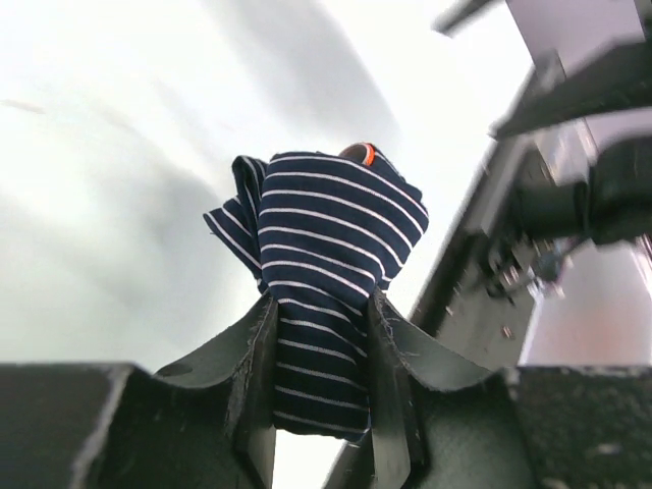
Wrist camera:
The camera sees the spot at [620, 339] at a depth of 60.7cm.
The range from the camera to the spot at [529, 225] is 41.5cm.
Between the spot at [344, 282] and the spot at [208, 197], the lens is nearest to the spot at [344, 282].
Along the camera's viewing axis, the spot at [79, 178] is 18.3cm out.
